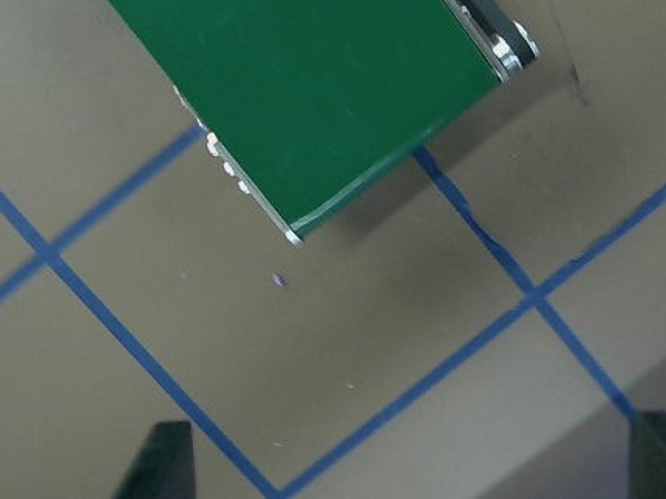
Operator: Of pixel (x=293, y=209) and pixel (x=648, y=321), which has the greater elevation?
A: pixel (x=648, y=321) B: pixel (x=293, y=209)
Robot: B: pixel (x=293, y=209)
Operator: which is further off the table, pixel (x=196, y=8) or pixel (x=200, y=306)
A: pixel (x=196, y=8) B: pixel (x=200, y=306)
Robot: A: pixel (x=196, y=8)
